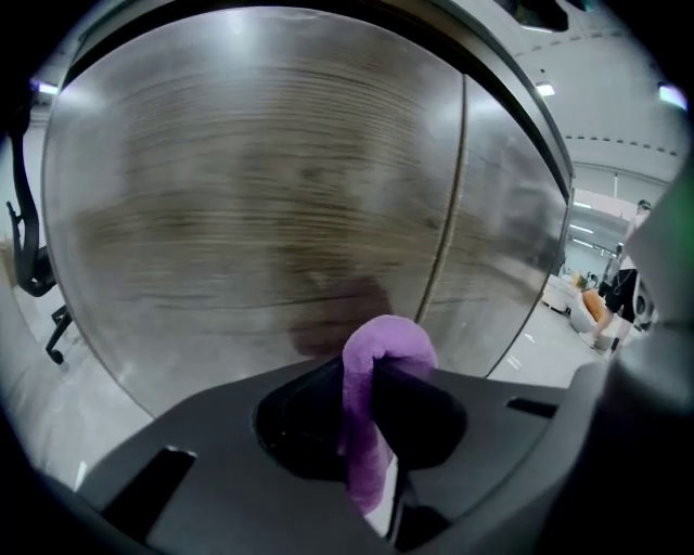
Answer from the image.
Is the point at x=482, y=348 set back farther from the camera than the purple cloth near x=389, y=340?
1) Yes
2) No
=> 1
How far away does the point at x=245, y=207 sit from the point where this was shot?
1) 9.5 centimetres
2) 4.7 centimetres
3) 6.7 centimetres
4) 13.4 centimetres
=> 3
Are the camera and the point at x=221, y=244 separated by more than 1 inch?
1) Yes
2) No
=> 1
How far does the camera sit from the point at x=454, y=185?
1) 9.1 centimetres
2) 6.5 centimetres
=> 1
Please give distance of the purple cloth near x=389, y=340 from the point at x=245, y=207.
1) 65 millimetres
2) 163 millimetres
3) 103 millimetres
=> 3
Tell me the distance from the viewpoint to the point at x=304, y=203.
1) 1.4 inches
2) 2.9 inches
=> 2
